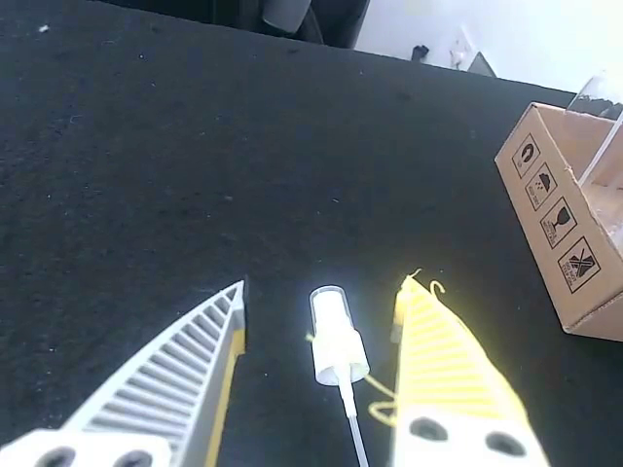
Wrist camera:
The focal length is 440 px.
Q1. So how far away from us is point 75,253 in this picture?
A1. Approximately 22.1 cm.

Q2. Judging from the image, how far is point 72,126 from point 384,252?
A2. Approximately 21.1 cm.

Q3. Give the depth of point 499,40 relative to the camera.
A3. Approximately 129.4 cm.

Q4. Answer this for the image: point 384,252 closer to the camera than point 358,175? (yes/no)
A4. Yes.

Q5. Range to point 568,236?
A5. Approximately 25.7 cm.

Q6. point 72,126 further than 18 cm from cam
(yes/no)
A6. Yes.

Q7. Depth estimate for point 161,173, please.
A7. Approximately 27.0 cm.

